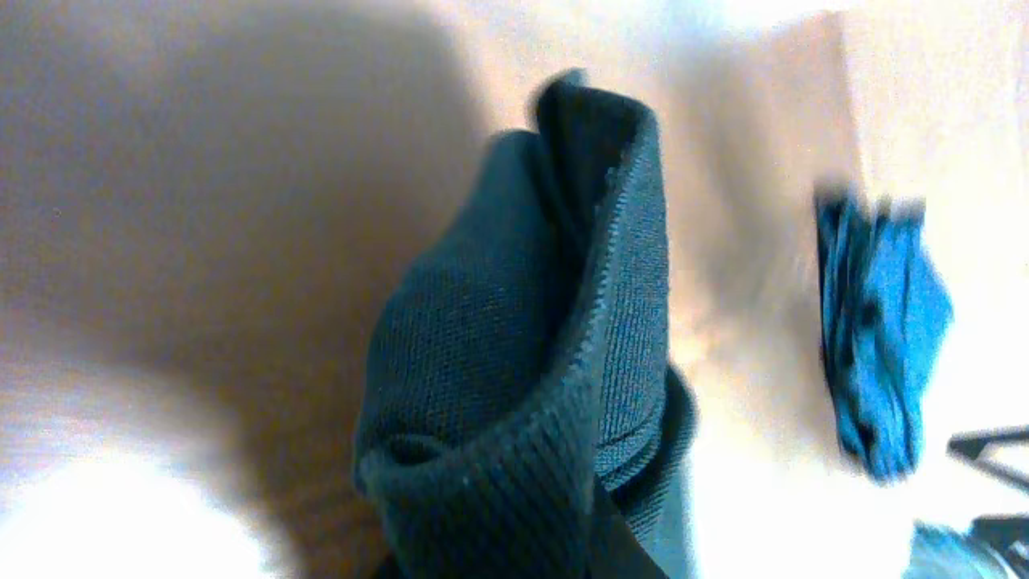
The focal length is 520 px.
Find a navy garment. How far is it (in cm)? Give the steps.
Location: (888, 312)
Opposite edges: (881, 212), (893, 477)
Span in the image = √((893 - 881)² + (477 - 212)²) = 265 px
Physical span ≈ 30.0 cm
Distance = focal length × physical span / span in the image = 520 × 30.0 / 265 = 58.9 cm
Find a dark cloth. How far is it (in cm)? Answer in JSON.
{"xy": [487, 492], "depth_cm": 6.4}
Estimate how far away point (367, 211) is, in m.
0.177
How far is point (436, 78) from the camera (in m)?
0.203
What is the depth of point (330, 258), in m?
0.166
